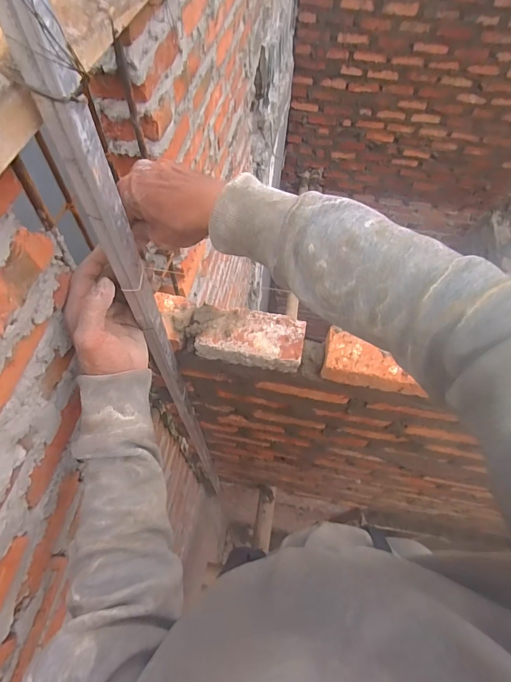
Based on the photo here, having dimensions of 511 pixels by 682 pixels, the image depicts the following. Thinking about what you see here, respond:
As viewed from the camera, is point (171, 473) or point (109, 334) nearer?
point (109, 334)

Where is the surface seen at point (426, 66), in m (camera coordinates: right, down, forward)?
(0.917, -1.475, 2.001)

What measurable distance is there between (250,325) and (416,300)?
32.5 centimetres

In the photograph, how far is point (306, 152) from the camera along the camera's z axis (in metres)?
2.615

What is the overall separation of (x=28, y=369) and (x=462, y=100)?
2.675 meters

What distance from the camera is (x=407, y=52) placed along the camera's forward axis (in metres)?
1.951

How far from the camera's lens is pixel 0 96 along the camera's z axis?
0.210 m

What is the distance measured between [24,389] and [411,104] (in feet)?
8.518

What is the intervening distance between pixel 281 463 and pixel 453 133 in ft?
7.637

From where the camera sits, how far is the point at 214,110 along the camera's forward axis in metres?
0.832

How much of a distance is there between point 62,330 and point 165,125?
1.140 feet

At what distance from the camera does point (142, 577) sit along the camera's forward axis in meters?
0.352

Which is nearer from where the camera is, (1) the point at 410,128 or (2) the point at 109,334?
(2) the point at 109,334

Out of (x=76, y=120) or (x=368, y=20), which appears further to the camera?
(x=368, y=20)

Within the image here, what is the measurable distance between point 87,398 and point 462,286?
342 millimetres

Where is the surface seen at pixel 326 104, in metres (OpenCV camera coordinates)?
(0.446, -1.491, 2.347)

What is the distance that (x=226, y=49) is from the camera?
834 mm

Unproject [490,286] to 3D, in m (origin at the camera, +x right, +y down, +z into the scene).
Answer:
(0.153, -0.036, 0.242)

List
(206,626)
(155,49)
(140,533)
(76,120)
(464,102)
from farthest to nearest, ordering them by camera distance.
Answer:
(464,102)
(155,49)
(140,533)
(206,626)
(76,120)

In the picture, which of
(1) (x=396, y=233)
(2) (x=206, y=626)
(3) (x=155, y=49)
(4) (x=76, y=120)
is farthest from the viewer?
(3) (x=155, y=49)

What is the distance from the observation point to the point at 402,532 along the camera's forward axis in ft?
4.653

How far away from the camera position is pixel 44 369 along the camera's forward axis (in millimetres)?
379

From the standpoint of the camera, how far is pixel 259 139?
148.9cm
